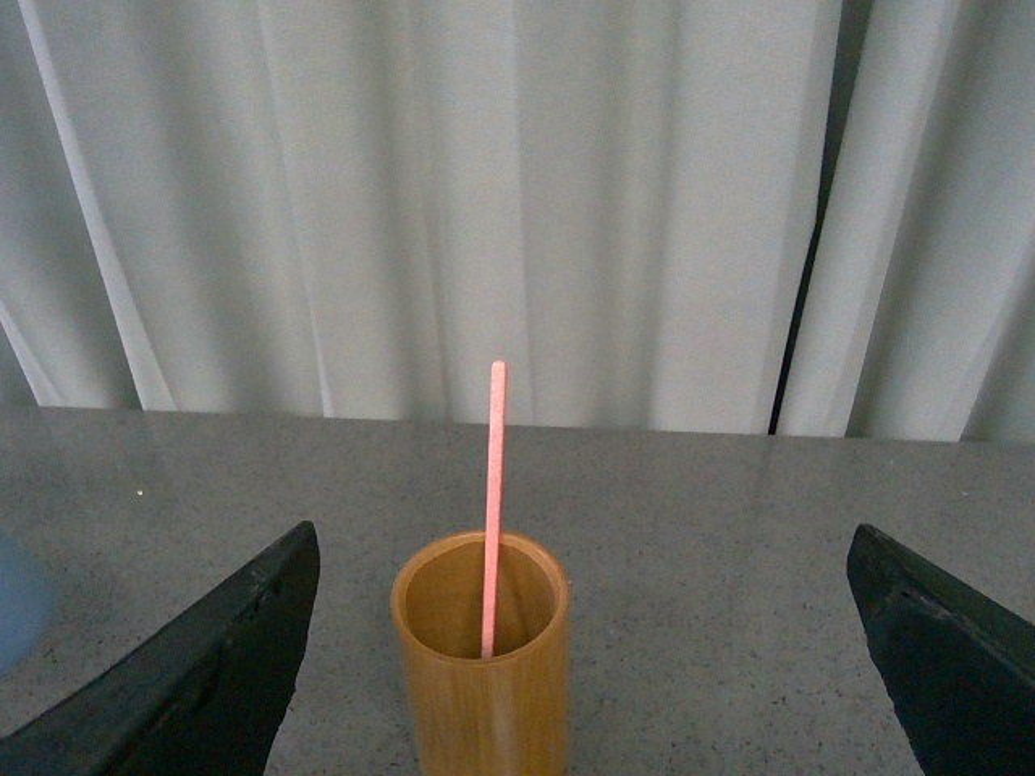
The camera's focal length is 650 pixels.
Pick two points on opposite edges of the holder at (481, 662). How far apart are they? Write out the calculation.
True span ≈ 7.2 cm
Opposite edges: (403, 653), (566, 653)
Span in the image = 566 - 403 = 163 px
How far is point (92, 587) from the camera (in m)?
0.476
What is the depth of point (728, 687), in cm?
39.3
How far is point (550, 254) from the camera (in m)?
0.570
